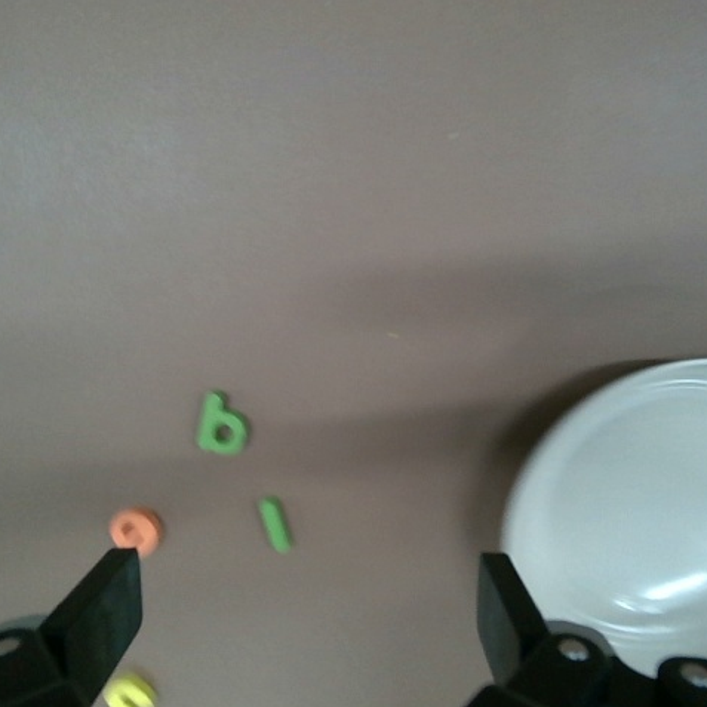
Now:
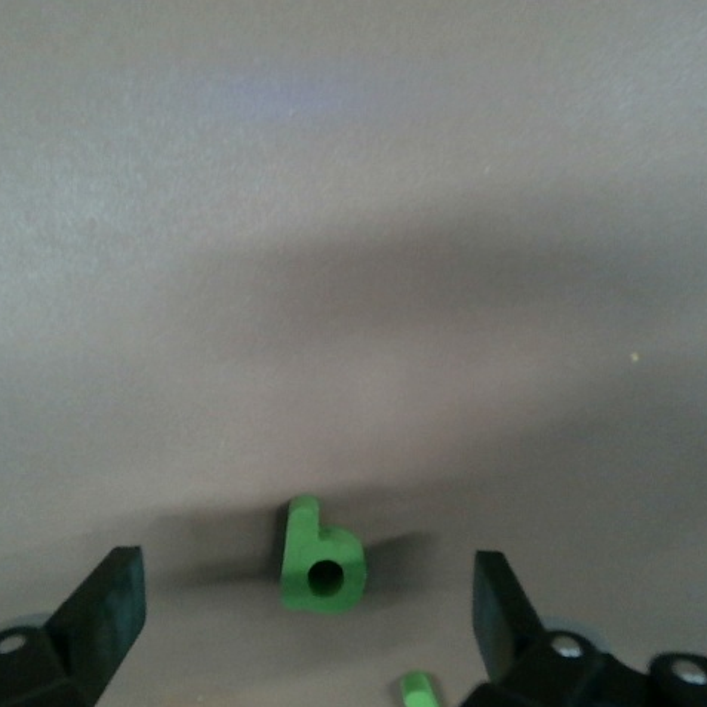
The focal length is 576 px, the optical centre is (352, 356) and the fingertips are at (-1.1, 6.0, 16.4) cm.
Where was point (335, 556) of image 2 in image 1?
[230, 423]
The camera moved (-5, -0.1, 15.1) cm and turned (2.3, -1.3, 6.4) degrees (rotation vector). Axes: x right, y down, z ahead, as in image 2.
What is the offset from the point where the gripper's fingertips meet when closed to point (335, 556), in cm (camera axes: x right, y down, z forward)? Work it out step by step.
In image 1: (230, 423)
Lens distortion: small
With the camera's turn undone = (230, 423) rotated by (-2.3, 1.3, -6.4) degrees = (252, 459)
Shift in y = 459 - 556 = -97 px
Pixels from centre = 459 - 356 = 103 px
Depth = (focal length × move down - pixels from centre × move ahead) / shift = (576 × (-0.1) - 103 × 15.1) / (-97) = (-57.6 - 1555.3) / (-97) = -1612.9 / (-97) = 16.6 cm
Right of the camera = (x - centre x) × depth / focal length = (335 - 352) × 16.6 / 576 = -0.5 cm
Down from the camera = (y - centre y) × depth / focal length = (556 - 356) × 16.6 / 576 = 5.8 cm
From the fingertips = (right, down, depth) - fingertips = (-0.5, 5.8, 16.6) - (-1.1, 6.0, 16.4) = (0.6, -0.2, 0.2) cm
Would the fingertips close on that exact spot? yes
